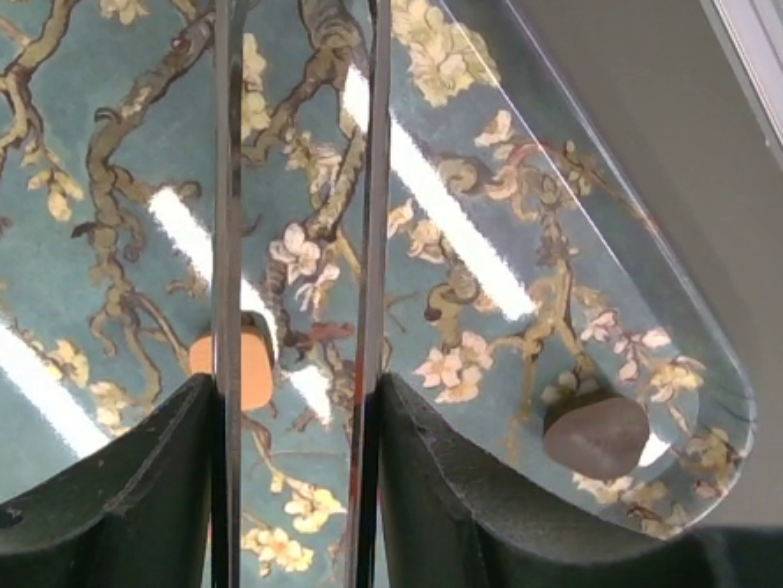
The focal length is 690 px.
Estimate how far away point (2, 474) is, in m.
0.248
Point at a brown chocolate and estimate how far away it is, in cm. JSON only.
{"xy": [597, 432], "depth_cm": 21.8}
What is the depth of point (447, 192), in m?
0.214
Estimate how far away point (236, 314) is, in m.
0.222
